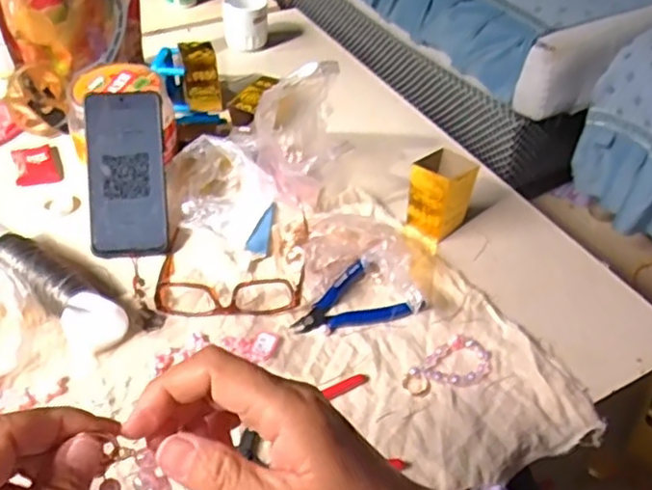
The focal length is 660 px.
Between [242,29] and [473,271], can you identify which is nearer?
[473,271]

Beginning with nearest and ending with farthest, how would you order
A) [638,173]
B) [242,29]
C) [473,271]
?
[473,271] < [242,29] < [638,173]

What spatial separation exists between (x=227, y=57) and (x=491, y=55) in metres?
0.530

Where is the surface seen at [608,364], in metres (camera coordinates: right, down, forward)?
(0.249, 0.105, 0.580)

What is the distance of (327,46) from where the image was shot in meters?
0.962

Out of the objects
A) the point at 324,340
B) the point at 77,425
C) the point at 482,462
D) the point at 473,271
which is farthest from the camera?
the point at 473,271

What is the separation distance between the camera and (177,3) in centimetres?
102.6

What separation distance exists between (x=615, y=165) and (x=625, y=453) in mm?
533

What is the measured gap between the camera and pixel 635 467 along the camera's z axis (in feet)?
3.436

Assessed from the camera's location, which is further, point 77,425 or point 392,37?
point 392,37

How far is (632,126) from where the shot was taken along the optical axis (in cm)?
118.4

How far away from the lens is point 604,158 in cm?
127.4

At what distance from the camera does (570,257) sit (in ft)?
2.206

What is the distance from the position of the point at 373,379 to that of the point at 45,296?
11.40 inches

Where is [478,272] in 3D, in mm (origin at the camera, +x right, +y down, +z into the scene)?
(148, 27, 642)

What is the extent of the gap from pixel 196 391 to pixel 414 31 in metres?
1.247

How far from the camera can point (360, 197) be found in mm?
710

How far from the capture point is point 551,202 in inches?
59.80

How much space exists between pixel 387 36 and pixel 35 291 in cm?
116.1

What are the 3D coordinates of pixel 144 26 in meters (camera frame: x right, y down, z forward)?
(-0.288, -0.347, 1.046)

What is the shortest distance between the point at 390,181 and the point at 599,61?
66.5 centimetres

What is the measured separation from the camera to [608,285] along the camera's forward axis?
64.1 centimetres

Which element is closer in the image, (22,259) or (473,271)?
(22,259)
